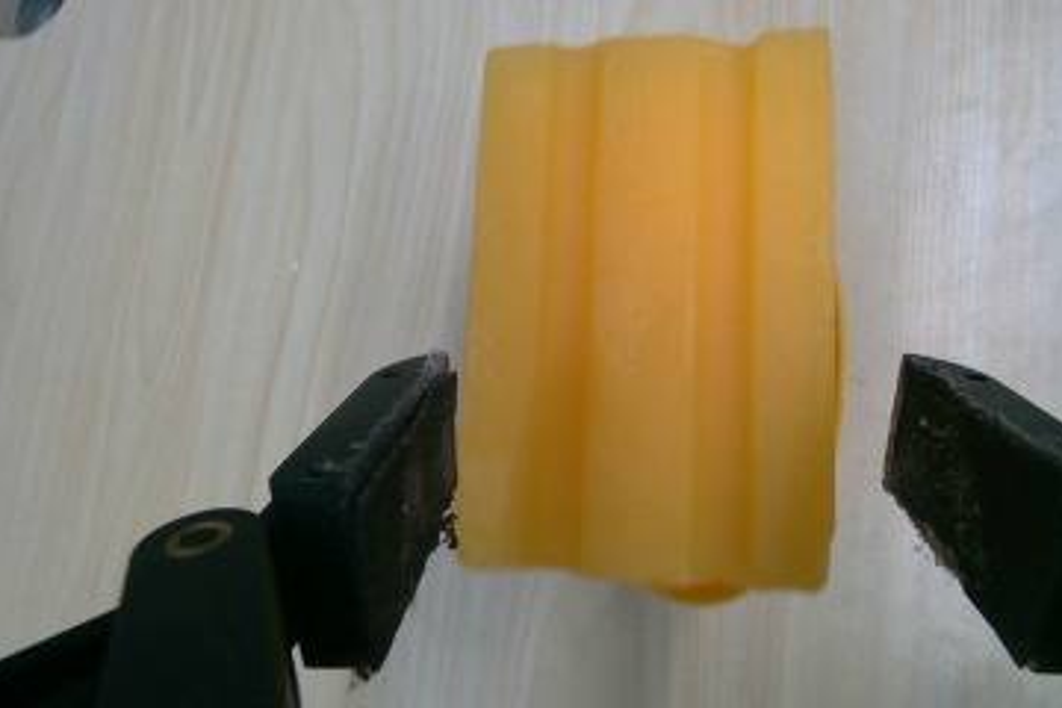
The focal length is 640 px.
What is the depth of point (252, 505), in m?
0.220
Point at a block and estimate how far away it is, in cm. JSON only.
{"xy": [656, 296], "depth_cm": 11.9}
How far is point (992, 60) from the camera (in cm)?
20.2
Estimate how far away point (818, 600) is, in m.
0.188
